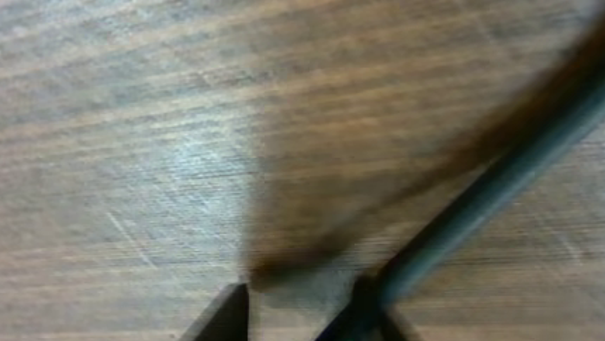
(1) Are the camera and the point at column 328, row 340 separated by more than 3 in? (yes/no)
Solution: Yes
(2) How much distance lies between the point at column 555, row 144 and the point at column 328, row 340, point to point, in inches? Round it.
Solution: 3 in
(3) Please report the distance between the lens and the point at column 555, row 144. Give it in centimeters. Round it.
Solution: 6 cm
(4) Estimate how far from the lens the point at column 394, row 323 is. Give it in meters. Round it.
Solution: 0.07 m
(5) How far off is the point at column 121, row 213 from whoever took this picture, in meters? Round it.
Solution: 0.09 m
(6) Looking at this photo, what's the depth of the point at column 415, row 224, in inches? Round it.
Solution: 3 in
